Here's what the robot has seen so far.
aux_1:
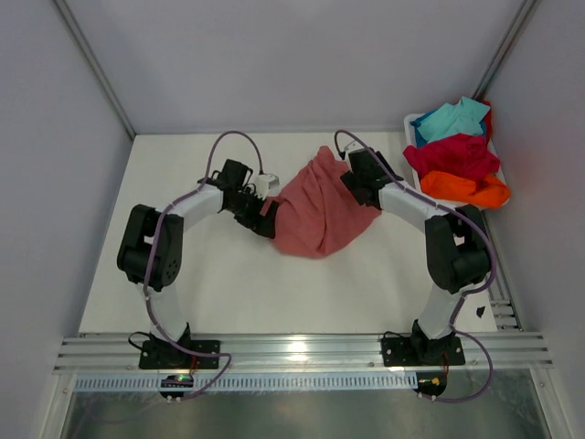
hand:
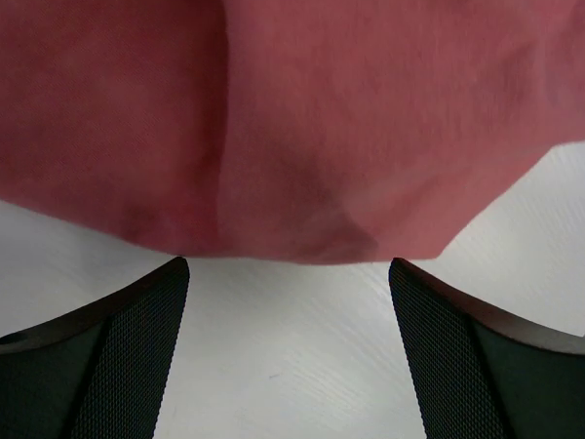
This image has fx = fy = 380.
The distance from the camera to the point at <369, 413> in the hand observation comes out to 239 mm.
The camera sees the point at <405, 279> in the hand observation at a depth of 133 mm.
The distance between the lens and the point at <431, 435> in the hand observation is 110 mm.
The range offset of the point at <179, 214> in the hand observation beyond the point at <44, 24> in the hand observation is 31 mm.
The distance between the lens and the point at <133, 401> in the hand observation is 101 mm.
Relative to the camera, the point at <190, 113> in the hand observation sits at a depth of 139 mm.
